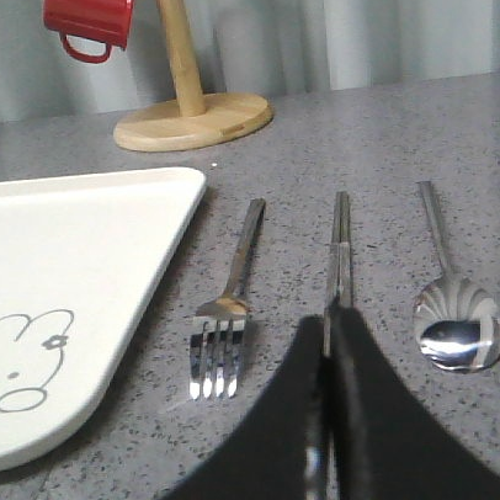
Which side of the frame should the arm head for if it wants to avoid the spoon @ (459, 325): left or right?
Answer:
Left
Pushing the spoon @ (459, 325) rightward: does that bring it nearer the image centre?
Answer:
No
